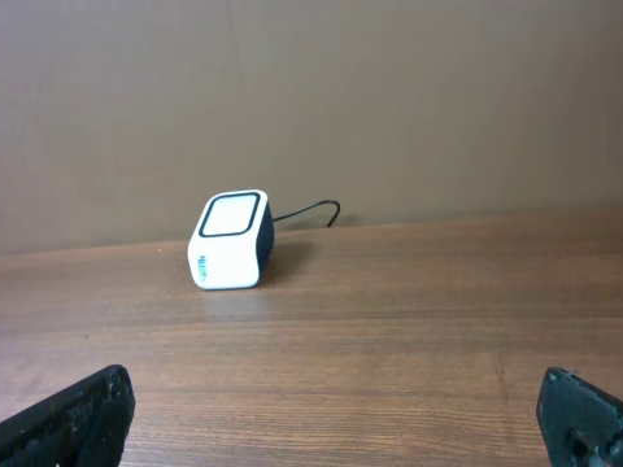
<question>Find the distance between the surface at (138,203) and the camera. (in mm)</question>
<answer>722 mm.</answer>
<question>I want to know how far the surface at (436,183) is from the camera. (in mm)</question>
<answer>616 mm.</answer>
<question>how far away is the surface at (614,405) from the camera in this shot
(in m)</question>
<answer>0.070 m.</answer>
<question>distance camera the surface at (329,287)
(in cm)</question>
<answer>49.9 cm.</answer>
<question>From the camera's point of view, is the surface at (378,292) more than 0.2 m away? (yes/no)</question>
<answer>Yes.</answer>
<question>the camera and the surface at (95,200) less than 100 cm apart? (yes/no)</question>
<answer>Yes.</answer>
